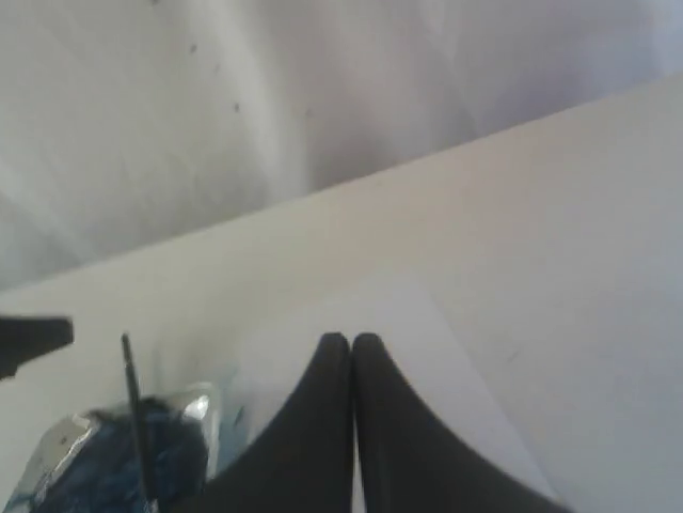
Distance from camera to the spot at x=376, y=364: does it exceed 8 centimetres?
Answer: yes
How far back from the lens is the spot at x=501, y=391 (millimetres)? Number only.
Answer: 395
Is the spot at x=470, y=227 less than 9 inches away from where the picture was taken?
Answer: no
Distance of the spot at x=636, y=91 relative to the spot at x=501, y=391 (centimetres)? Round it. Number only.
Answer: 44
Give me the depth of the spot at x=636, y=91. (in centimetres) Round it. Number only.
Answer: 64
